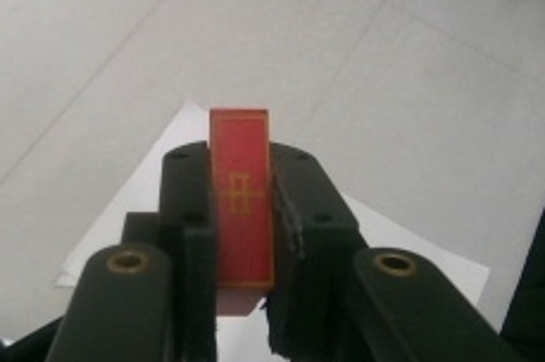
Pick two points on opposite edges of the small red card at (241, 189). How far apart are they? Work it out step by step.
Actual size: about 4.2 cm
Edge pixels: (237, 109), (248, 311)
Size in the image = sqrt((248 - 237)^2 + (311 - 109)^2) = 202 px
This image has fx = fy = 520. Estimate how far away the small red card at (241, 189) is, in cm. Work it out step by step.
Distance from the camera = focal length * actual size / size in the image = 520 * 4.2 / 202 = 10.8 cm
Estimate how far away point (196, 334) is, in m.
0.09
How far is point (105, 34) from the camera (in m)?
0.24
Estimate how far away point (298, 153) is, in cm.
11.1
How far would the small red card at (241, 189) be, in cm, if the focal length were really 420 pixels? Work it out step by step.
Distance from the camera = focal length * actual size / size in the image = 420 * 4.2 / 202 = 8.7 cm
